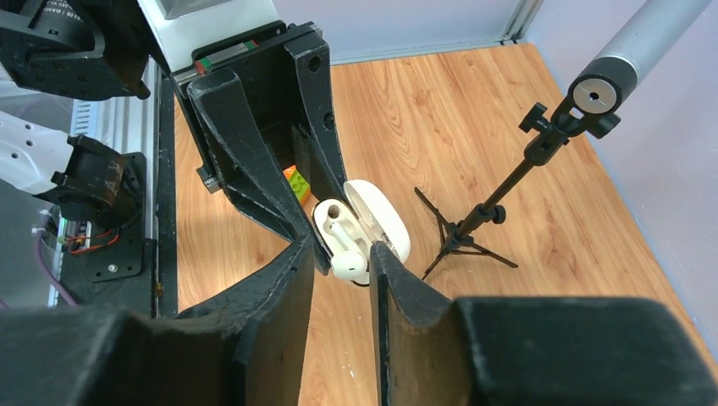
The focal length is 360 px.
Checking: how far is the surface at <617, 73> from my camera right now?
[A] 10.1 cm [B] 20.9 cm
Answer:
[B]
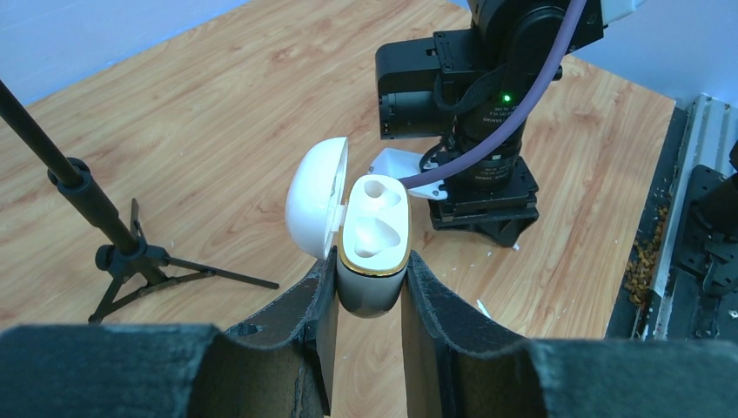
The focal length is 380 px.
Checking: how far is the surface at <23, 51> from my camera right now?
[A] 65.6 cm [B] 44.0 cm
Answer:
[B]
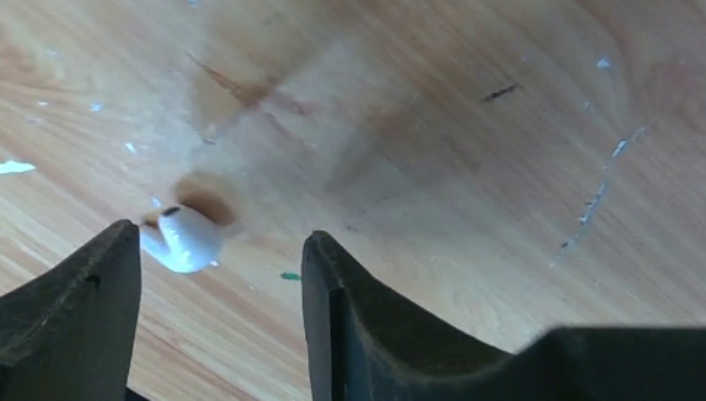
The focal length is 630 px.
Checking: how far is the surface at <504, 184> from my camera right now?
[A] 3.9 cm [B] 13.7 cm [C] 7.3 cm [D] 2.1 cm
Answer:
[B]
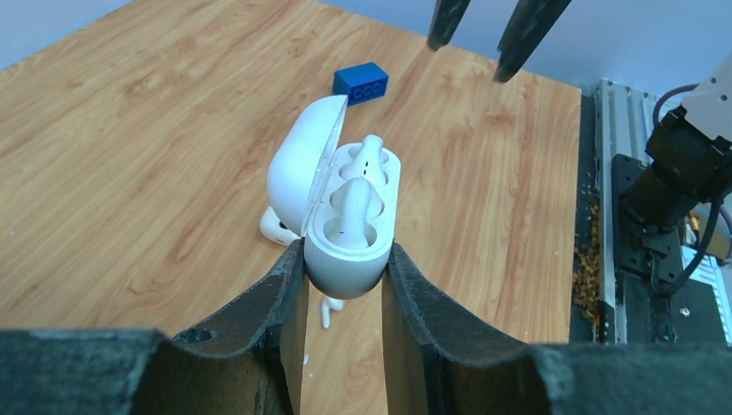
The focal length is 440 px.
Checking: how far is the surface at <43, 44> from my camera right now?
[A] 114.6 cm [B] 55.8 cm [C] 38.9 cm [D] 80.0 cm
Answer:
[B]
